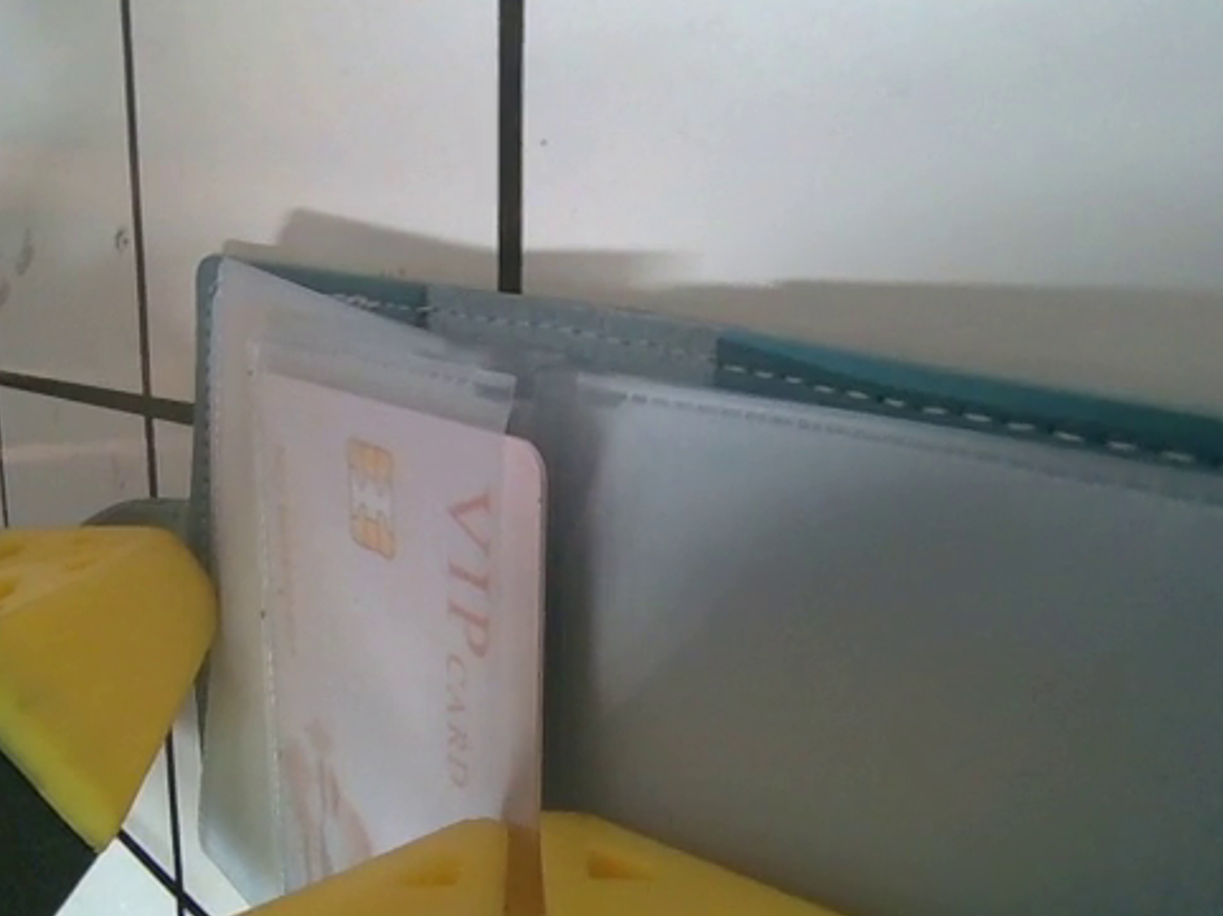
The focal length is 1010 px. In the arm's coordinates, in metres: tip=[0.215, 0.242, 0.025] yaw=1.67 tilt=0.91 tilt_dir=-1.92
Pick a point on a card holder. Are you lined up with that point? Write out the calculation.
Card holder: pixel (942, 653)
Where the gripper would land if it went straight down: (640, 820)
Offset right in the picture ≈ 0.034 m
Offset up in the picture ≈ 0.025 m
Picture right, in the arm's axes = (cos(yaw), sin(yaw)) = (cos(1.67), sin(1.67)) = (-0.099, 0.995)
Picture up, in the arm's axes = (-sin(yaw), cos(yaw)) = (-0.995, -0.099)
Move = offset right × picture right + offset up × picture up = 0.034 × (-0.099, 0.995) + 0.025 × (-0.995, -0.099) = (-0.028, 0.031) m
Goal = tip + move = (0.215, 0.242) + (-0.028, 0.031) = (0.187, 0.273) m
Distance to move = √((-0.028)² + 0.031²) = 0.042 m
Lined up (within 0.02 m)? 0.042 ≥ 0.02, so no
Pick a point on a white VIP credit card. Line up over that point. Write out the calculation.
White VIP credit card: pixel (399, 513)
Where the gripper would land if it went straight down: (640, 820)
Offset right in the picture ≈ -0.016 m
Offset up in the picture ≈ 0.032 m
Picture right, in the arm's axes = (cos(yaw), sin(yaw)) = (cos(1.67), sin(1.67)) = (-0.099, 0.995)
Picture up, in the arm's axes = (-sin(yaw), cos(yaw)) = (-0.995, -0.099)
Move = offset right × picture right + offset up × picture up = -0.016 × (-0.099, 0.995) + 0.032 × (-0.995, -0.099) = (-0.030, -0.019) m
Goal = tip + move = (0.215, 0.242) + (-0.030, -0.019) = (0.185, 0.223) m
Distance to move = √((-0.030)² + (-0.019)²) = 0.036 m
Already lined up (within 0.02 m)? 0.036 ≥ 0.02, so no
